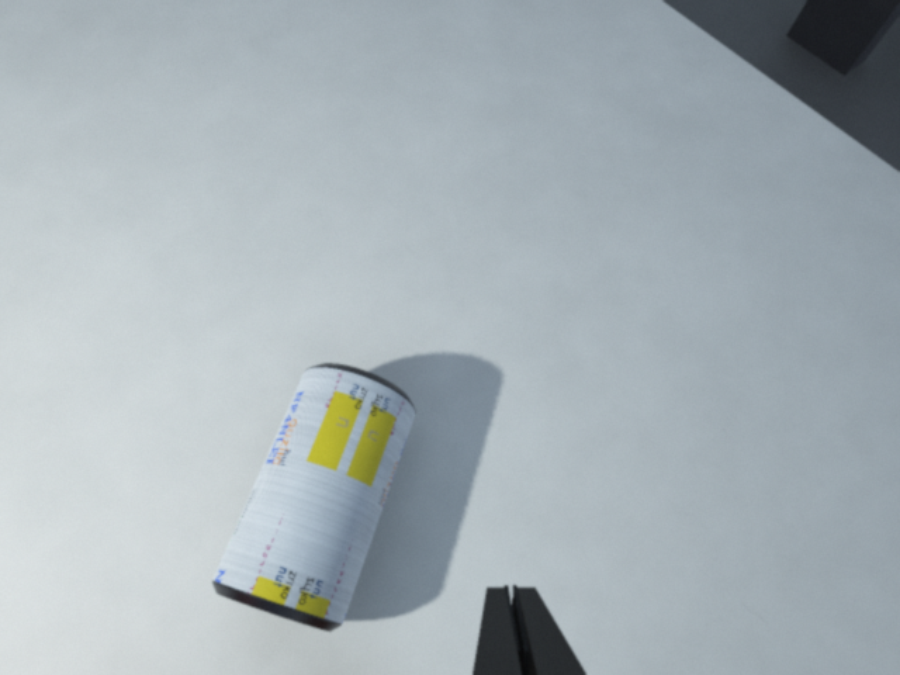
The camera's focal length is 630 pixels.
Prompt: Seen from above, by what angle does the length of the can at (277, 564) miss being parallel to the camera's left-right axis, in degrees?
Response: 73

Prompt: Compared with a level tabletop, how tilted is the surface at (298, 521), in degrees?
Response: 4

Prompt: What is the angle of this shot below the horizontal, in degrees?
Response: 64

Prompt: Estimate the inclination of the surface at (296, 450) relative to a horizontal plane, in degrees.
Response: 23

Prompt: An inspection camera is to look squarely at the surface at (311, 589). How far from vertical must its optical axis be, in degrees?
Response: 34

